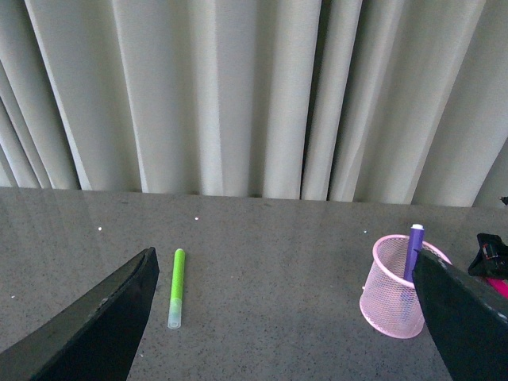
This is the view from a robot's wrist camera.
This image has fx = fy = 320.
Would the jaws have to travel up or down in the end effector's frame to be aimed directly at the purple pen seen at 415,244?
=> down
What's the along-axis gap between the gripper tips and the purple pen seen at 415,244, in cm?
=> 23.1
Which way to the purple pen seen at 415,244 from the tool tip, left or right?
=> right
